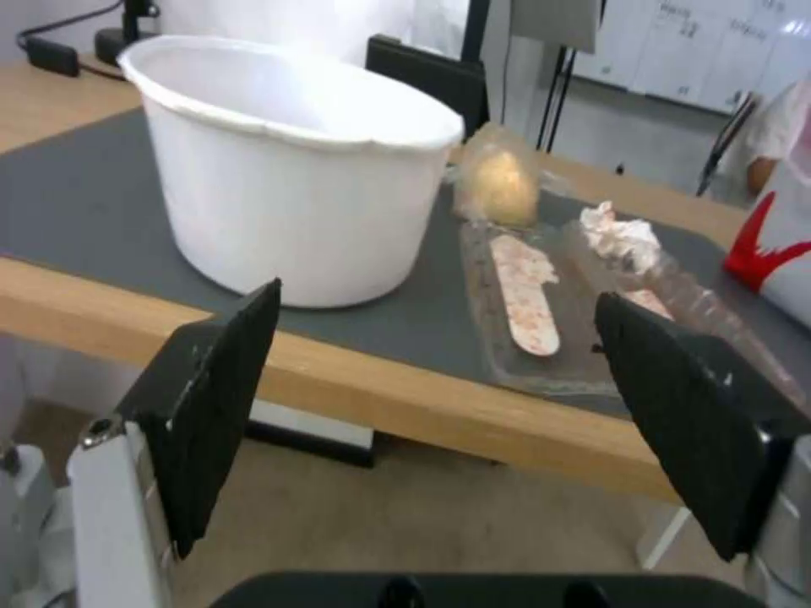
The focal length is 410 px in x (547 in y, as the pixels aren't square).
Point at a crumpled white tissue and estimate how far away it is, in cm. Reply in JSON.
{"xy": [625, 236], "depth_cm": 44.6}
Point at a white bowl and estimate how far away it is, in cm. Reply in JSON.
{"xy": [296, 170], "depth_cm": 22.0}
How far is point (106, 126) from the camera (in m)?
0.43
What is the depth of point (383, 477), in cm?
118.4
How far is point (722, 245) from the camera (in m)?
0.61
